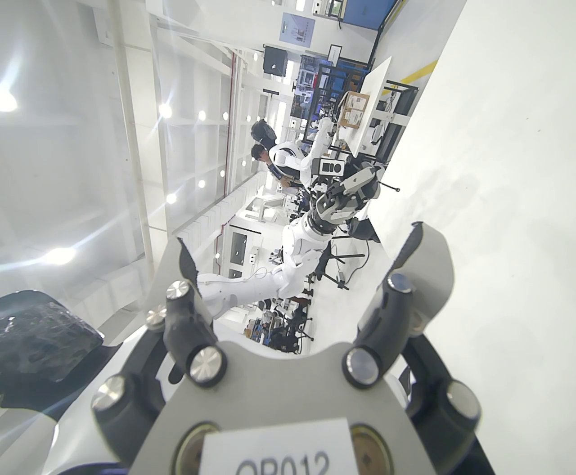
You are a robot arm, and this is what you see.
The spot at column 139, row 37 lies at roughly 263.8 cm from the camera.
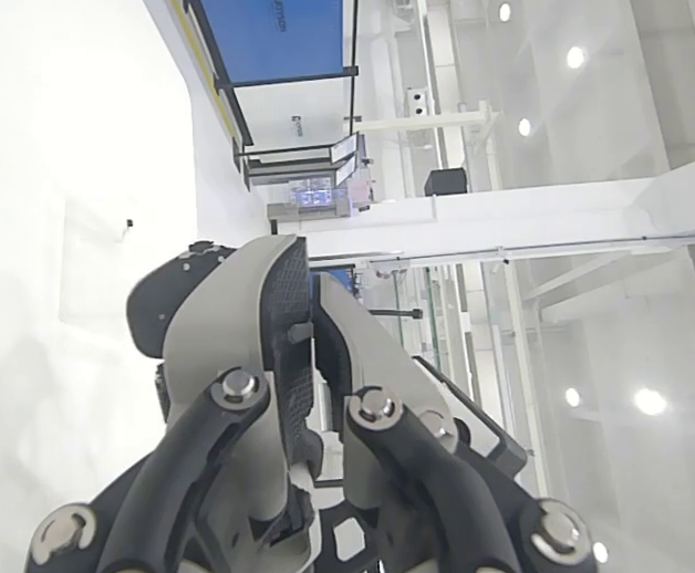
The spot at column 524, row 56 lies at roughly 482.0 cm from the camera.
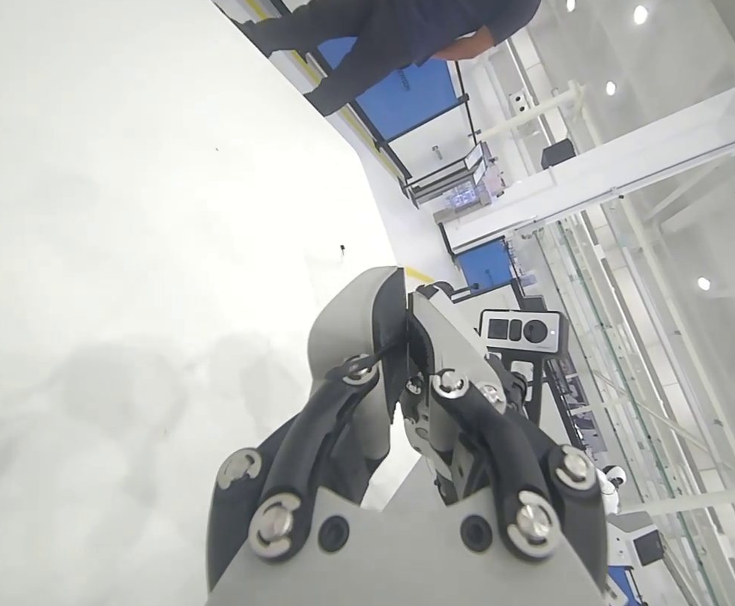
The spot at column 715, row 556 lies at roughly 352.0 cm from the camera.
